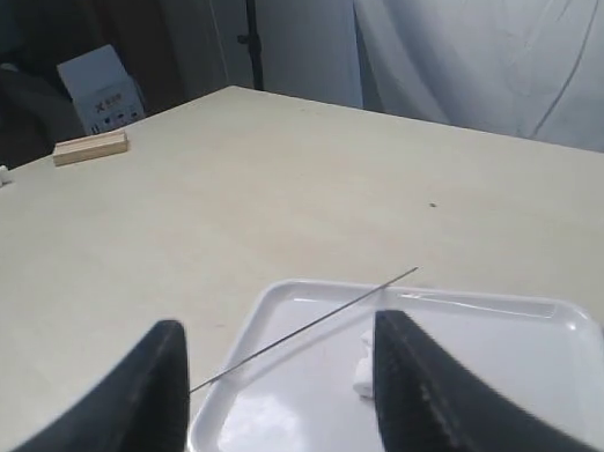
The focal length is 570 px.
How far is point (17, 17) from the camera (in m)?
2.198
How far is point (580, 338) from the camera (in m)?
0.408
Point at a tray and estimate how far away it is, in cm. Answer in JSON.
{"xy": [539, 367], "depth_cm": 39.3}
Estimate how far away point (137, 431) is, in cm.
8.2
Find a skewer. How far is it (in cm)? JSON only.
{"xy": [322, 318], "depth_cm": 47.3}
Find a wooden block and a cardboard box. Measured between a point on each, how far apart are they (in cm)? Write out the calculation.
Wooden block: at (91, 146), depth ~ 91.8 cm
Cardboard box: at (96, 80), depth ~ 176.7 cm
Offset across the image ~ 38.5 cm
Depth offset = 176.7 - 91.8 = 84.9 cm
Distance = sqrt(offset across the image**2 + depth offset**2) = sqrt(38.5**2 + 84.9**2) = 93.2 cm
